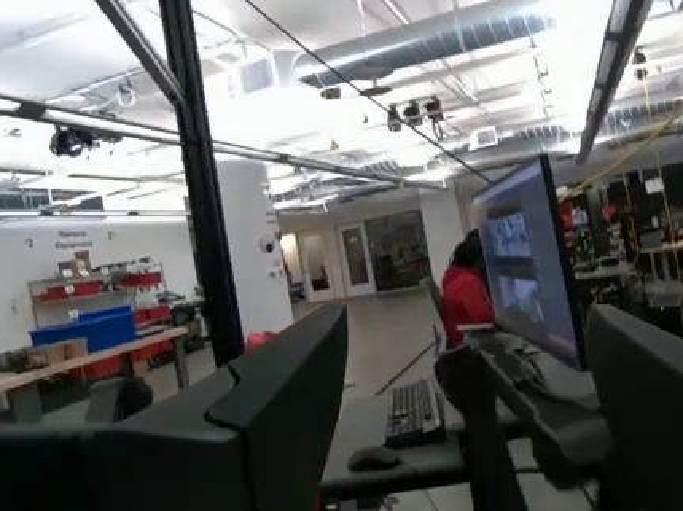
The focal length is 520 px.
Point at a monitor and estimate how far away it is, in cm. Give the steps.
Position in the image: (530, 279)
Edges: (508, 174), (544, 349)
Span in the image = √((544 − 508)² + (349 − 174)²) = 179 px
True span ≈ 41.5 cm
Distance = focal length × true span / span in the image = 520 × 41.5 / 179 = 120.6 cm
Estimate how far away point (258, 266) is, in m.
4.646
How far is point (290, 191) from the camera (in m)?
5.383
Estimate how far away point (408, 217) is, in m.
5.619
